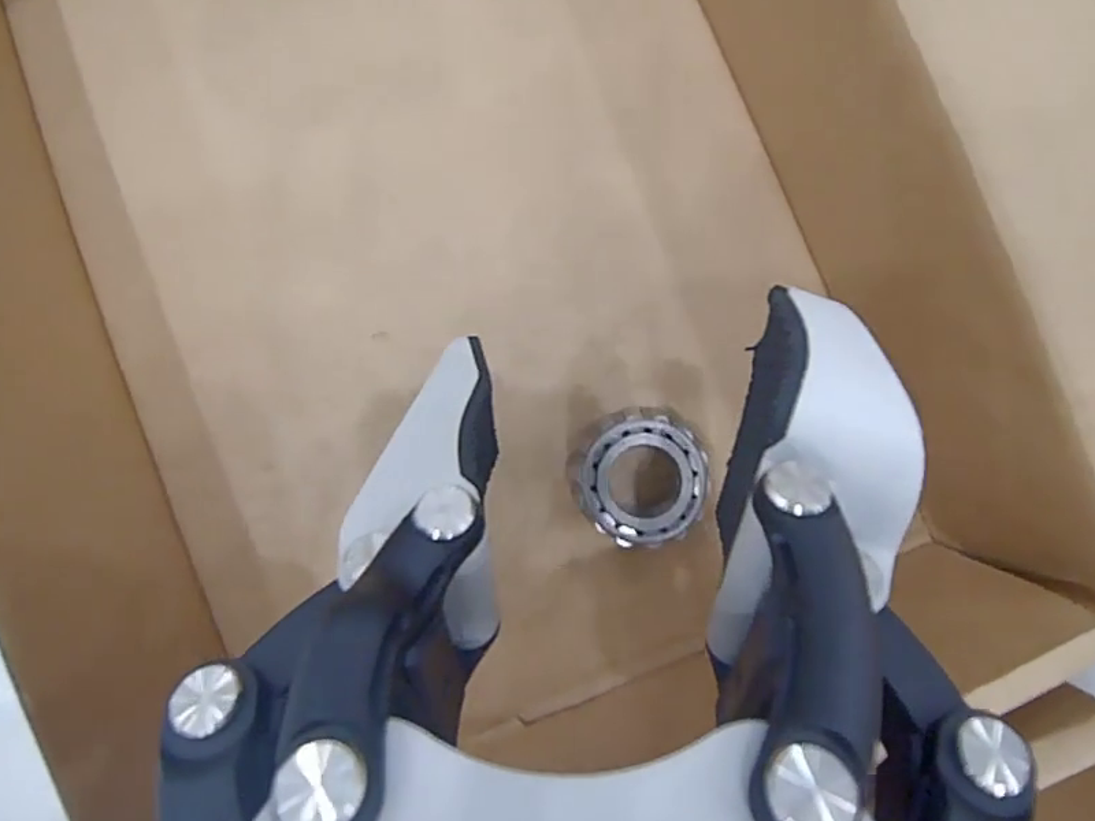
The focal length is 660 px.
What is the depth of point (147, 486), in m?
0.179
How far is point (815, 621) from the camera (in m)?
0.072
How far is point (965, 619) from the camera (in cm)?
14.7
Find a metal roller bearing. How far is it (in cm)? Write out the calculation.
Location: (638, 472)
Edges: (639, 408), (639, 546)
Span in pixels = 546 − 408 = 138 px
Actual span ≈ 3.6 cm
Depth = focal length × actual span ÷ span in pixels = 660 × 3.6 ÷ 138 = 17.2 cm
